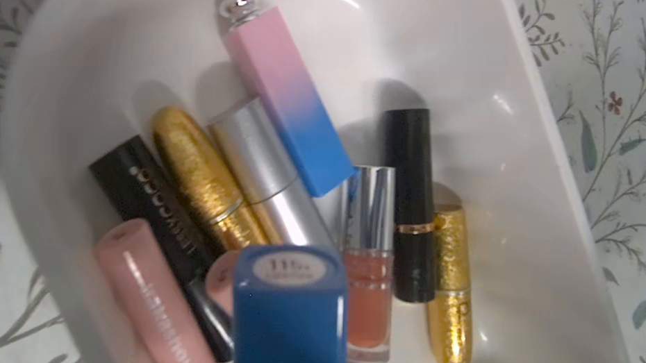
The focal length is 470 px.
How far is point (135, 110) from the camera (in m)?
0.168
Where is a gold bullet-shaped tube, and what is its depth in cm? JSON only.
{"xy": [197, 169], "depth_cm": 16.0}
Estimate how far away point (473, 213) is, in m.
0.210
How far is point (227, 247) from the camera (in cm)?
16.2
